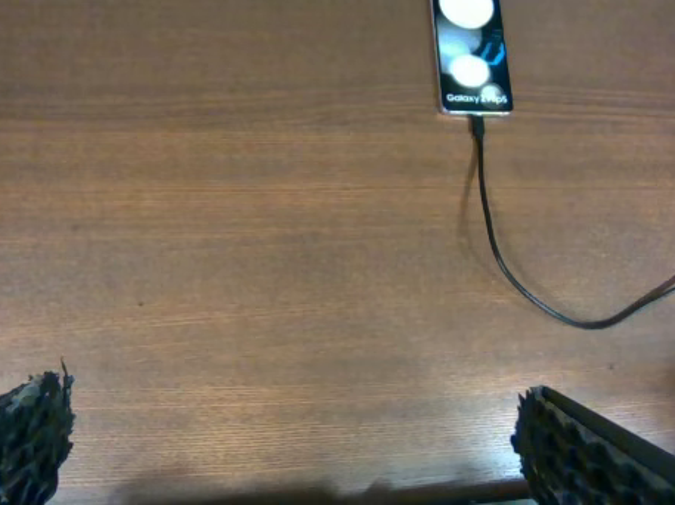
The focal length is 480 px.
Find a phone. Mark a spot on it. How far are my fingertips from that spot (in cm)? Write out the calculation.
Where the fingertips would meet: pixel (299, 409), depth: about 9.5 cm
Phone: pixel (474, 90), depth: about 45.3 cm
Ahead = object depth - fingertip depth = 45.3 - 9.5 = 35.8 cm
Right of the fingertips: about 16.3 cm
Down from the fingertips: about -17.5 cm
Total distance = sqrt(ahead^2 + right^2 + down^2) = sqrt(35.8^2 + 16.3^2 + (-17.5)^2) = 43.1 cm
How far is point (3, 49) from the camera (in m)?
0.419
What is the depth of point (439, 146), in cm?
44.3
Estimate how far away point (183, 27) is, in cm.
44.2
